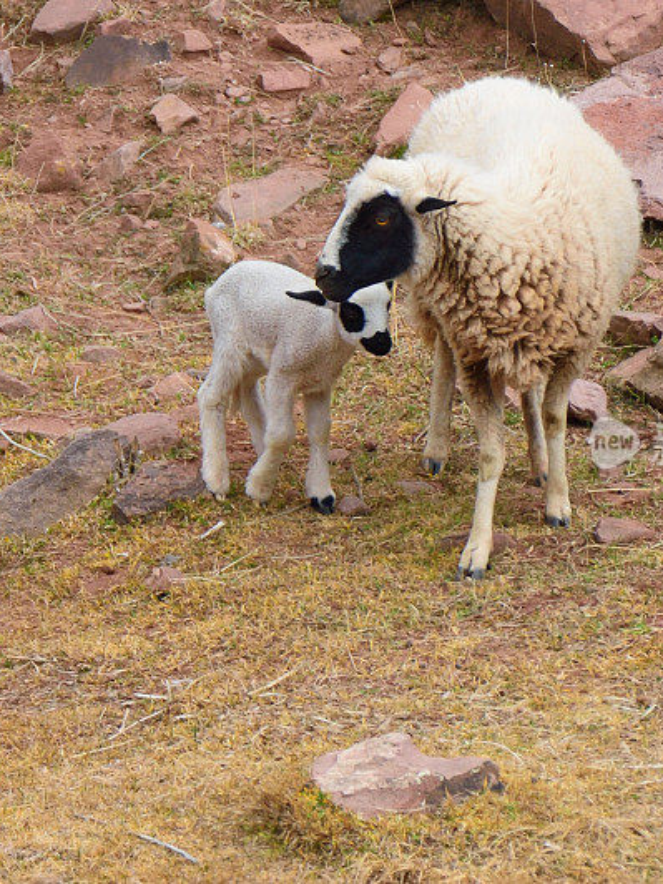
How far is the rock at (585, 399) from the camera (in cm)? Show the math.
Endpoints: (587, 379), (587, 425)
Real size ≈ 25.1 cm
Size in pixels = 425 − 379 = 46 px
Focal length ≈ 2730 px
Distance from the camera = focal length × real size ÷ size in pixels = 2730 × 25.1 ÷ 46 = 1489.6 cm
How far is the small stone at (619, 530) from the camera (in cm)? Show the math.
Endpoints: (592, 530), (655, 533)
Real size ≈ 27.9 cm
Size in pixels = √((655 − 592)² + (533 − 530)²) = 63 px
Distance from the camera = focal length × real size ÷ size in pixels = 2730 × 27.9 ÷ 63 = 1209.0 cm
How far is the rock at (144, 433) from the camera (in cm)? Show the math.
Endpoints: (107, 428), (180, 428)
Real size ≈ 39.0 cm
Size in pixels = 180 − 107 = 73 px
Distance from the camera = focal length × real size ÷ size in pixels = 2730 × 39.0 ÷ 73 = 1458.5 cm
